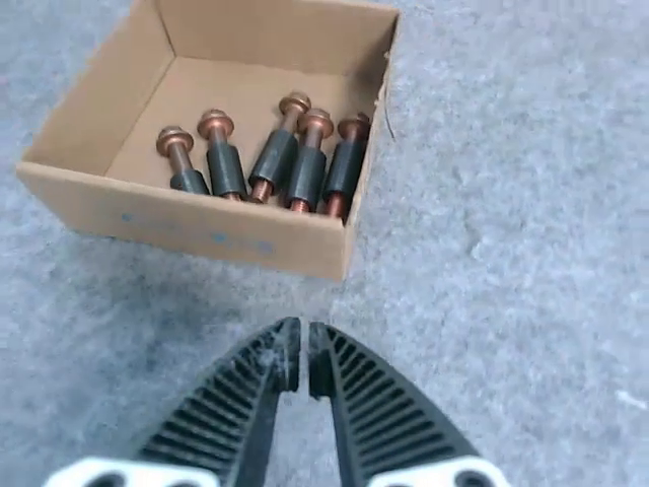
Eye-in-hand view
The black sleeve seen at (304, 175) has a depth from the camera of 238 mm.
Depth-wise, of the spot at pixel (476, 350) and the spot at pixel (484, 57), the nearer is the spot at pixel (476, 350).
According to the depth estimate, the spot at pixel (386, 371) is 103 mm from the camera.
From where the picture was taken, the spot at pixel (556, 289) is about 219 mm away.
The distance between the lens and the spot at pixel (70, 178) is 198 mm.
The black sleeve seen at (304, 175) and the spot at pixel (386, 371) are 153 mm apart.
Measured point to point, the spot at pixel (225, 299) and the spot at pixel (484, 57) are 229 mm apart.
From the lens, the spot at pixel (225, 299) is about 223 mm away.
